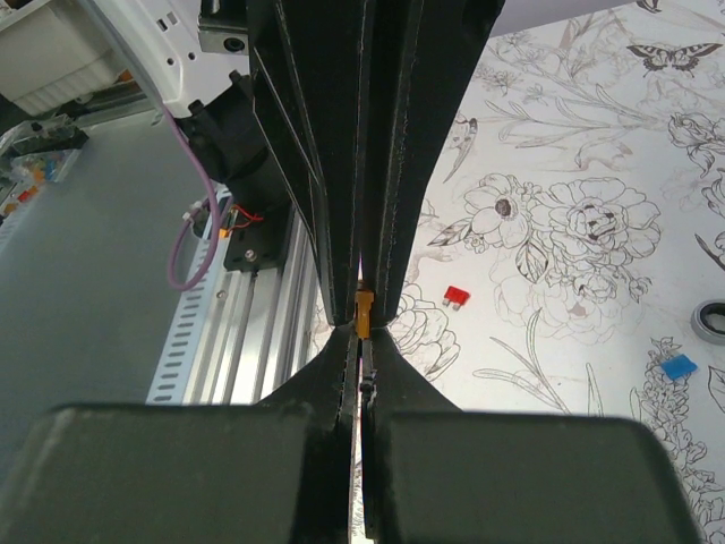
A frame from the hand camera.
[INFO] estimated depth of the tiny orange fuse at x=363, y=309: 12.1 centimeters
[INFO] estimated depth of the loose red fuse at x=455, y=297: 39.1 centimeters
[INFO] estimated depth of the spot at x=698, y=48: 49.5 centimeters
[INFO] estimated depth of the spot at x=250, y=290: 46.1 centimeters
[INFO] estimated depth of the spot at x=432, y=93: 9.8 centimeters
